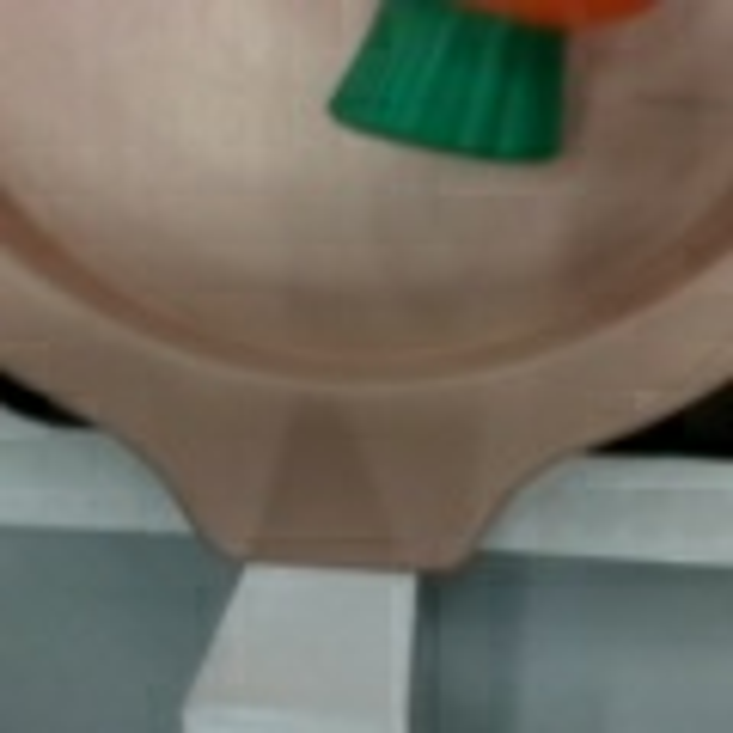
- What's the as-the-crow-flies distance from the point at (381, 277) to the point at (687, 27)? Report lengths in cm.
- 3.9 cm.
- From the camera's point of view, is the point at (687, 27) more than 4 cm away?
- Yep.
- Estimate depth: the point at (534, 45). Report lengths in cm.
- 7.5 cm.
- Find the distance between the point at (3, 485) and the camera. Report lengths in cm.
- 11.8 cm.
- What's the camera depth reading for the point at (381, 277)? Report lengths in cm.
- 10.1 cm.
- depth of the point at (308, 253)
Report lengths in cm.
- 10.1 cm.
